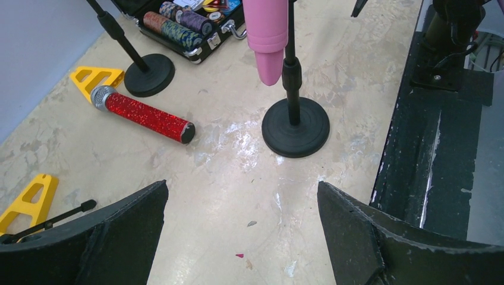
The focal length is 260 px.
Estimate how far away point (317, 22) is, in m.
0.530
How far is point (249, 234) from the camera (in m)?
0.359
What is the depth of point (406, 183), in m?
0.350
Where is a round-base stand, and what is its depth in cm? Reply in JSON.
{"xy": [296, 141], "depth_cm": 39.9}
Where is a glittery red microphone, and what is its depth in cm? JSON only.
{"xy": [109, 101], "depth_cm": 47.4}
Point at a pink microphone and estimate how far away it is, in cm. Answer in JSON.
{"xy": [267, 18], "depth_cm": 17.8}
